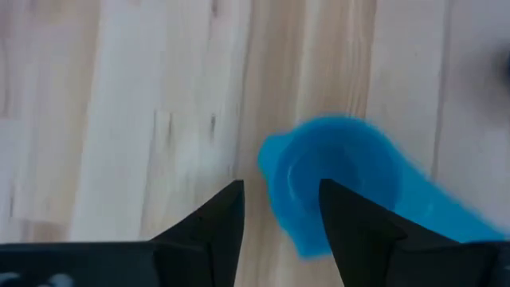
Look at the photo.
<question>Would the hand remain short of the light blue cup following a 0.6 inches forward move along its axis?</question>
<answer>Yep.</answer>
